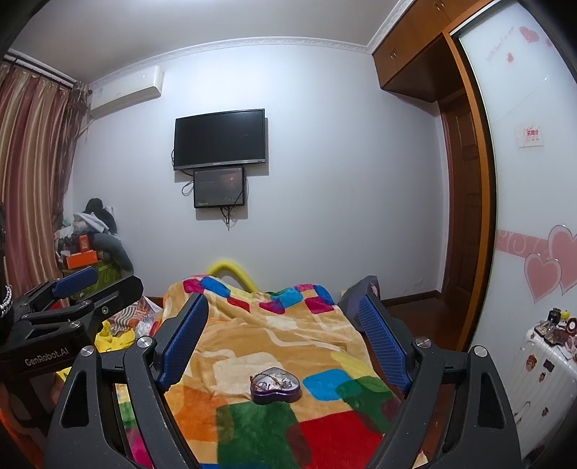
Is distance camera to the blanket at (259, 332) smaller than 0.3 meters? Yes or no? no
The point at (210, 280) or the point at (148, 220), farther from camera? the point at (148, 220)
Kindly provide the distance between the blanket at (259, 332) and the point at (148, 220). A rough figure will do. about 1.5 meters
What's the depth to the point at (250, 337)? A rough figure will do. about 0.6 meters
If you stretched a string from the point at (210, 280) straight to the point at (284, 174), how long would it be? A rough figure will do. about 1.0 meters
